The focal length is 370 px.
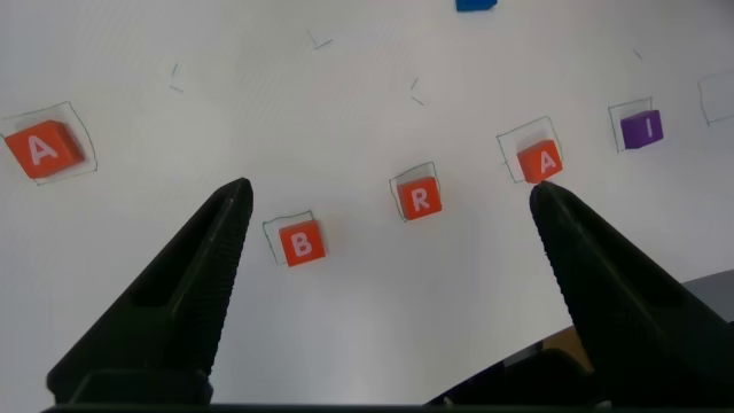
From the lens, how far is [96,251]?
269 mm

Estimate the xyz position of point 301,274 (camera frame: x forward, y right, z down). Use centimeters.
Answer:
(30.4, -4.8, 5.7)

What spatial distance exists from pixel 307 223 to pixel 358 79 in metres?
0.121

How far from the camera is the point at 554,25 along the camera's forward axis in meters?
0.329

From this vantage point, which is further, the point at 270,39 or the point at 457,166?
the point at 457,166

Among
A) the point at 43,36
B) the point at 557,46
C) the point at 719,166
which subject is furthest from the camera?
the point at 719,166

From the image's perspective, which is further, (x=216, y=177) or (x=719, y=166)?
(x=719, y=166)

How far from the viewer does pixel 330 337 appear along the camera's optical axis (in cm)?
31.5

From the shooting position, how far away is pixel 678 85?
0.367 m

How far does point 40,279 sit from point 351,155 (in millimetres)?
245

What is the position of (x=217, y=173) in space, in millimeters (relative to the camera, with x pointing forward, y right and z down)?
(281, -109, -24)

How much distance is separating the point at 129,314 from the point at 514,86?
33.7 centimetres

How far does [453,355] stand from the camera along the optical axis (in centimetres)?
34.2

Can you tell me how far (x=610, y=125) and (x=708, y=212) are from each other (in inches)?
6.34

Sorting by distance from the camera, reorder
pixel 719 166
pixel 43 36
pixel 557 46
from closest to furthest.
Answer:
pixel 43 36
pixel 557 46
pixel 719 166

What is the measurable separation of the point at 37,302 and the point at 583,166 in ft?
1.533

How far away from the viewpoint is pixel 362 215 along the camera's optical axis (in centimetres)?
30.9

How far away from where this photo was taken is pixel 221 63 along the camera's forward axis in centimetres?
27.4

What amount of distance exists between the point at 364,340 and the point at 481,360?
0.390 ft

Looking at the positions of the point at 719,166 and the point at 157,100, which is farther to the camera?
the point at 719,166

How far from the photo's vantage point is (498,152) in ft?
1.084

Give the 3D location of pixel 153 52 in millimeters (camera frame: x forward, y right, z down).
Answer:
(263, -148, -110)

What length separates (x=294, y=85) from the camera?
0.287 m
